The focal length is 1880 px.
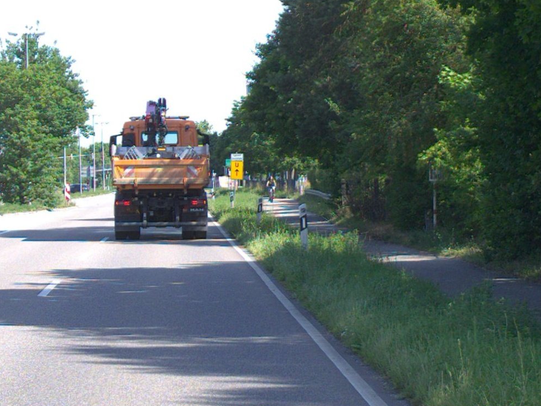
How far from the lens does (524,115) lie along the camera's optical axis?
3090cm

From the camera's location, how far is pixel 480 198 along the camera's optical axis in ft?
131

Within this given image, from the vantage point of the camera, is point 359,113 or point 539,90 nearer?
point 539,90

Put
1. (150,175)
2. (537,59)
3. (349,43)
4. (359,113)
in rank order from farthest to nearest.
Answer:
(349,43), (150,175), (359,113), (537,59)

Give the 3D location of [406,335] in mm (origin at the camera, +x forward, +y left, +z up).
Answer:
(15625, -1123, -1086)

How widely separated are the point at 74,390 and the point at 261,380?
1.47 metres

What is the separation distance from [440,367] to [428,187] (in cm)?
3437

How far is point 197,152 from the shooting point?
48.4 metres

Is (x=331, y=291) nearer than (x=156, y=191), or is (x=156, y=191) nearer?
(x=331, y=291)

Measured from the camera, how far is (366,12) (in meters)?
47.3

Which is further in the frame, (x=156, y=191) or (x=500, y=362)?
(x=156, y=191)

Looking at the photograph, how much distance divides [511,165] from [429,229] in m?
11.4

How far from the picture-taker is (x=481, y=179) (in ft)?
129

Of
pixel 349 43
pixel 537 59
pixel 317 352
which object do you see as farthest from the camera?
pixel 349 43

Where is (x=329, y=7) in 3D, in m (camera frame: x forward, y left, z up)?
(52.17, -1.62, 5.36)

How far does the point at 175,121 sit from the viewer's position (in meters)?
49.0

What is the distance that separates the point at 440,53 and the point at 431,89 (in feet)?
4.54

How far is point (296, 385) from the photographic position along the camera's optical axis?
45.7 ft

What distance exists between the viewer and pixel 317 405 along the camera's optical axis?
42.0 ft

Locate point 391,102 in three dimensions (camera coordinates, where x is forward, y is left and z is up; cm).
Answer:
(4533, -289, 239)

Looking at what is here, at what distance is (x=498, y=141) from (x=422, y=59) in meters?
12.4

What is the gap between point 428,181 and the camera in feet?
150

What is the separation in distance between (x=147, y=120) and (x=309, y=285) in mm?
28421
